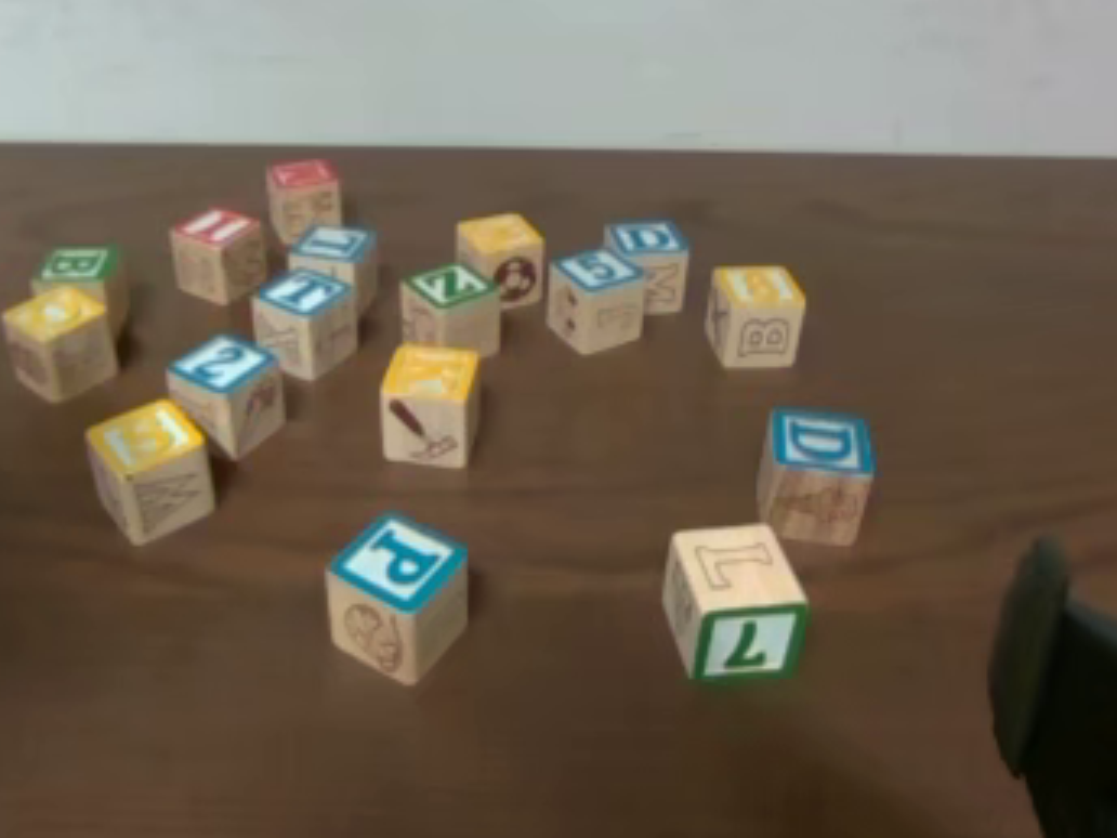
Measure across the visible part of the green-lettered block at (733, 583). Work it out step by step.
Actual size ≈ 4.2 cm
Edge pixels: (728, 526), (742, 678)
Apparent size = √((742 − 728)² + (678 − 526)²) = 153 px
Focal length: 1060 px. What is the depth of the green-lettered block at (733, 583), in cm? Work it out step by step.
Distance from the camera = focal length × actual size ÷ apparent size = 1060 × 4.2 ÷ 153 = 29.1 cm
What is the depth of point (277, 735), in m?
0.28
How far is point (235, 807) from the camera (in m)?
0.27
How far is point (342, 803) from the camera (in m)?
0.27
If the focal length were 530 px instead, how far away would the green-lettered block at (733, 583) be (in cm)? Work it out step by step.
Distance from the camera = focal length × actual size ÷ apparent size = 530 × 4.2 ÷ 153 = 14.5 cm
